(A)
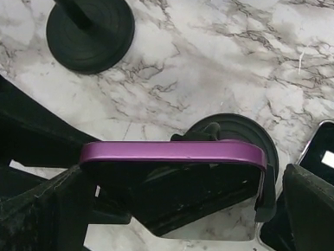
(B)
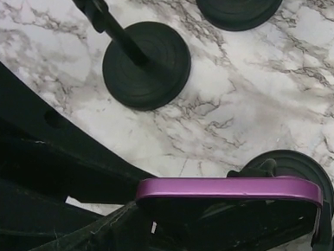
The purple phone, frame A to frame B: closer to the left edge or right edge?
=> right edge
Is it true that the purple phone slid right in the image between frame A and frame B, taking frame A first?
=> yes
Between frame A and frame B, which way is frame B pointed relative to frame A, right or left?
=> left
